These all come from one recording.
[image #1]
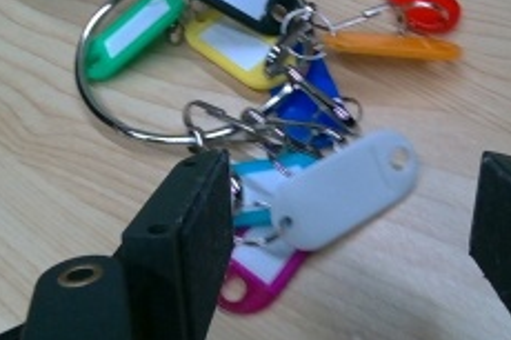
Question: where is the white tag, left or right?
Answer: Right

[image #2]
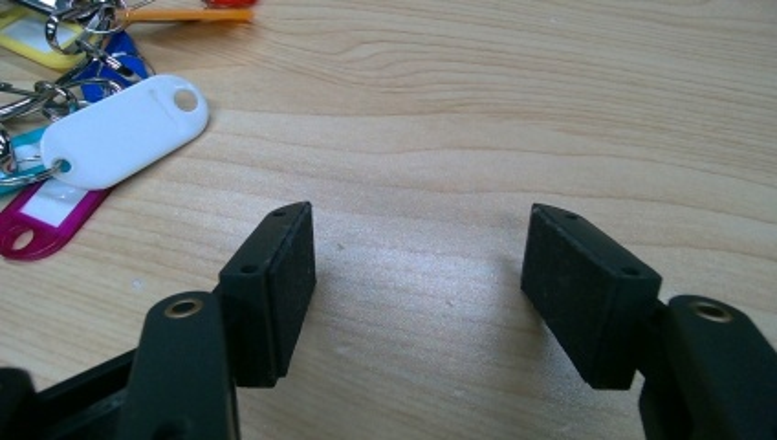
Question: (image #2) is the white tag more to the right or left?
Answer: Left

